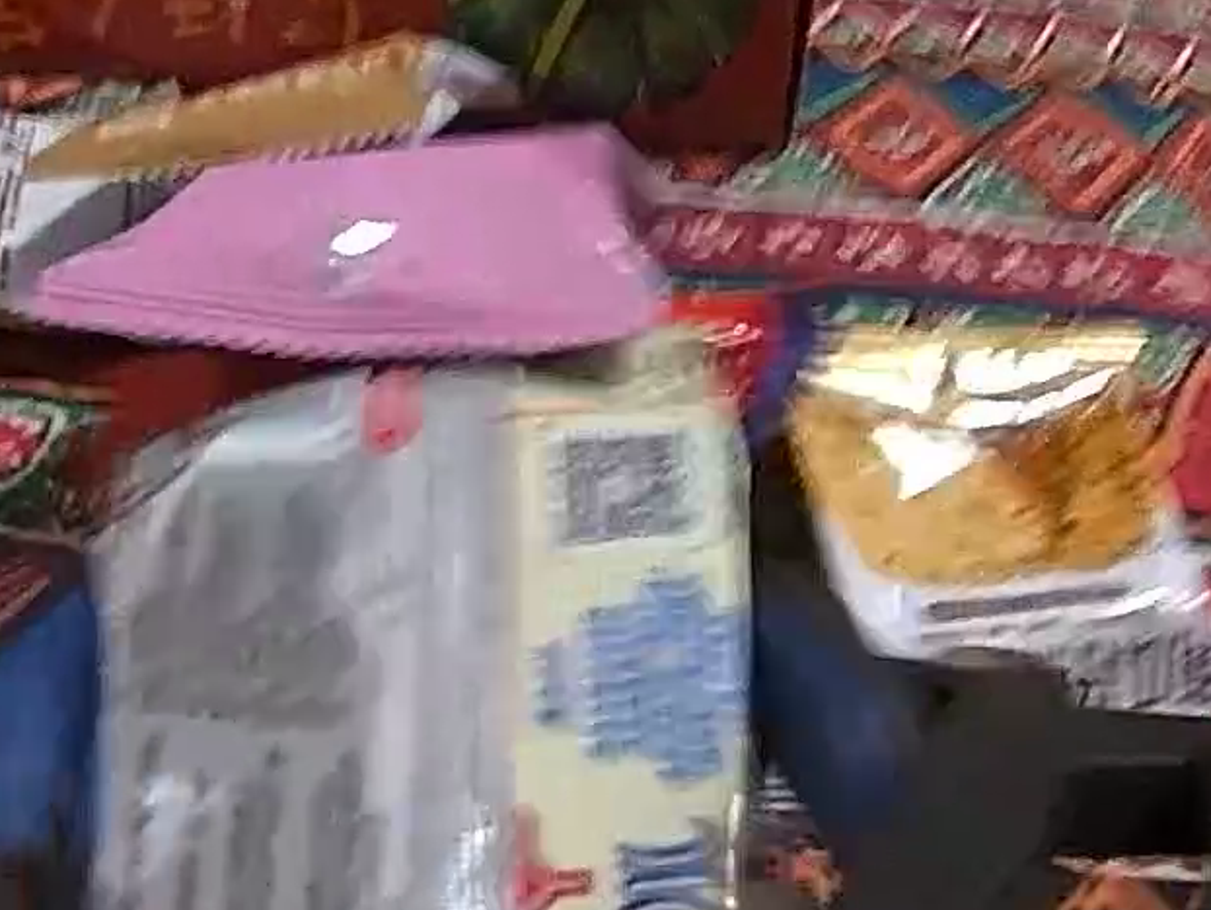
Question: Need the closer of the gold-and-white packet at pixel (990, 497) and the silver-and-white snack packet at pixel (444, 673) to the camera.
Answer: silver-and-white snack packet

Question: Figure out the length of the long pink packet at pixel (366, 264). (in mm) A rough figure will do. Number only.
Answer: 76

Question: What's the z-distance of the long pink packet at pixel (366, 264) from the camera in mm? A rough figure will do. Number only.
Answer: 172

